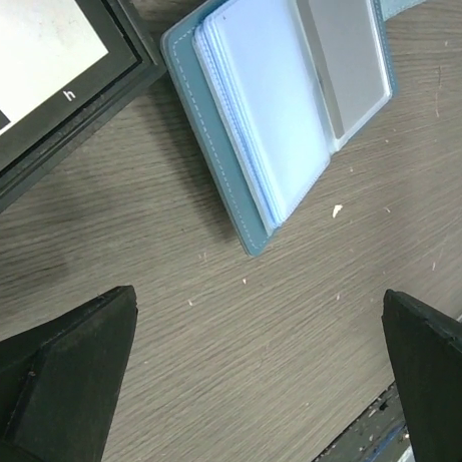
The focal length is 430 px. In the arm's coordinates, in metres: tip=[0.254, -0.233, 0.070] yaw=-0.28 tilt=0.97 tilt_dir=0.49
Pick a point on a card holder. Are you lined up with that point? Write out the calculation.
Card holder: at (258, 190)
Going straight down, the gripper lands at: (163, 260)
Offset right in the image ~ 0.034 m
Offset up in the image ~ 0.029 m
Image right, in the arm's axes = (cos(yaw), sin(yaw)) = (cos(-0.28), sin(-0.28)) = (0.961, -0.276)
Image up, in the arm's axes = (-sin(yaw), cos(yaw)) = (0.276, 0.961)
Move = offset right * image right + offset up * image up = 0.034 * (0.961, -0.276) + 0.029 * (0.276, 0.961) = (0.041, 0.018) m
Goal = tip + move = (0.254, -0.233) + (0.041, 0.018) = (0.295, -0.215) m
Length of the move = sqrt(0.041**2 + 0.018**2) = 0.045 m
Lined up (within 0.02 m)? 0.045 >= 0.02, so no
